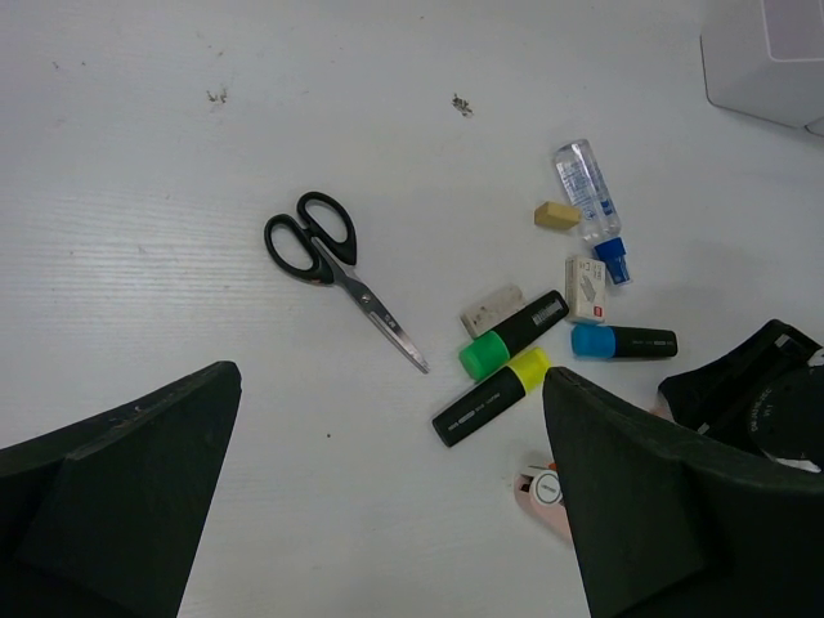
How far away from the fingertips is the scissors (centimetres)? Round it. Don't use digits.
Twenty-three centimetres.

